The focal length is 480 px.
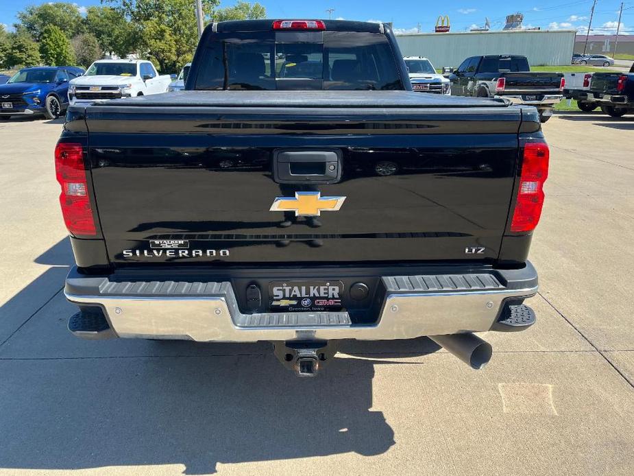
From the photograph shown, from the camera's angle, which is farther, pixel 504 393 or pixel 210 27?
pixel 210 27

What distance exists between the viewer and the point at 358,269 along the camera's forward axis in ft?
7.97

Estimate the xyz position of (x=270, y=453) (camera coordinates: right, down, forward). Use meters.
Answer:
(-0.25, 1.16, 2.60)

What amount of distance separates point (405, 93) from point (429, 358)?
6.69ft

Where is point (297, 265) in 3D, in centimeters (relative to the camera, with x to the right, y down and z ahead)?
(-10, 14, 243)

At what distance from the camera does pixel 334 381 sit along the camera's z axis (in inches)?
126

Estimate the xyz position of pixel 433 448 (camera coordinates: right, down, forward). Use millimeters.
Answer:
(635, 1149, 2625)

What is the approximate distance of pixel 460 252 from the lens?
243 cm

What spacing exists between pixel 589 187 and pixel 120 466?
810cm

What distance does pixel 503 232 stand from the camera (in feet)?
7.86

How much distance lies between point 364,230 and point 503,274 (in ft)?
2.44

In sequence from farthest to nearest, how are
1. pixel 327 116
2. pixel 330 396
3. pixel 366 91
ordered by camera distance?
1. pixel 366 91
2. pixel 330 396
3. pixel 327 116

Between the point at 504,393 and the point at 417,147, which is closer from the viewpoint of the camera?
the point at 417,147

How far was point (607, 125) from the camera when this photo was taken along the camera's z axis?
15977mm

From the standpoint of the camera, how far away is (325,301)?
248 cm

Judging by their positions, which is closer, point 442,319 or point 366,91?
point 442,319

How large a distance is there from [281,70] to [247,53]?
34 centimetres

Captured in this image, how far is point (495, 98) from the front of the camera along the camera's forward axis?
2.84 metres

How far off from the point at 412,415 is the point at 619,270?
3.24 metres

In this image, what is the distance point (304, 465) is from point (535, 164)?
1.91 m

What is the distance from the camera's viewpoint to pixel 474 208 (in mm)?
2338

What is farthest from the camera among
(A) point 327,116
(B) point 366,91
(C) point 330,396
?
(B) point 366,91

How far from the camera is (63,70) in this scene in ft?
60.4
